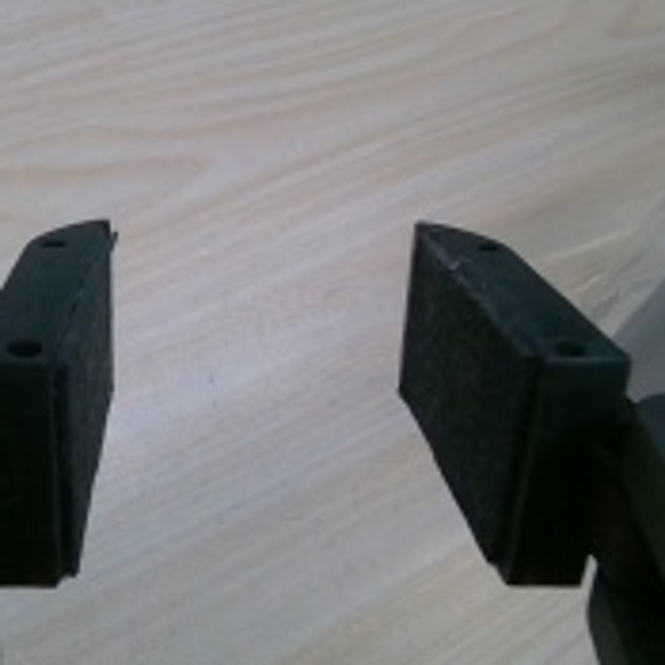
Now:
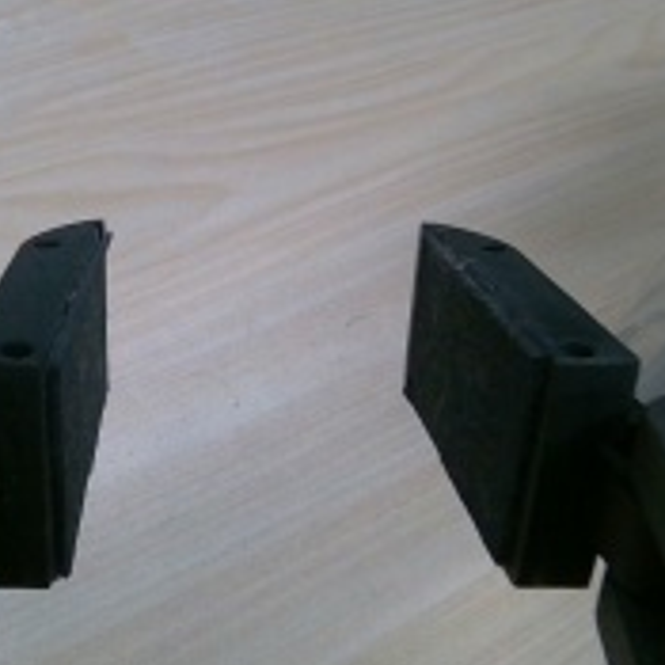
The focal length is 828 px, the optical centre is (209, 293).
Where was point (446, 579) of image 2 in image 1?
[423, 550]
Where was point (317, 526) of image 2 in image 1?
[292, 499]
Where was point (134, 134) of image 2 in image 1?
[109, 109]
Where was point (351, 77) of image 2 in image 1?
[330, 49]
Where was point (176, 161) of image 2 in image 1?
[152, 135]
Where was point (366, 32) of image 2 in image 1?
[346, 3]
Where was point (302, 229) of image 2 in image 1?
[279, 202]
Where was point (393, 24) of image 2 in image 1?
out of view
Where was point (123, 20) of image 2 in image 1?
out of view
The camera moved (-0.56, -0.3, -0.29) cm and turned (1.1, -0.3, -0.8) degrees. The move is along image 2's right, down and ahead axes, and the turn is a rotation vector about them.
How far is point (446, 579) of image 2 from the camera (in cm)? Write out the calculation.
In image 1: (423, 550)
Lens distortion: small
Without the rotation = (423, 550) rotated by (-1.1, 0.3, 0.8) degrees = (425, 571)
Shift in x = 425 - 446 = -21 px
Pixels from centre = 425 - 209 = 216 px
Depth = (focal length * move right - pixels from centre * move ahead) / shift = (828 * (-0.56) - 216 * (-0.29)) / (-21) = (-463.68 - (-62.64)) / (-21) = -401.04 / (-21) = 19.1 cm
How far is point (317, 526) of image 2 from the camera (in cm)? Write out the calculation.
In image 1: (292, 499)
Lens distortion: small
Without the rotation = (292, 499) rotated by (-1.1, 0.3, 0.8) degrees = (294, 517)
Shift in x = 294 - 317 = -23 px
Pixels from centre = 294 - 209 = 85 px
Depth = (focal length * move right - pixels from centre * move ahead) / shift = (828 * (-0.56) - 85 * (-0.29)) / (-23) = (-463.68 - (-24.65)) / (-23) = -439.03 / (-23) = 19.1 cm
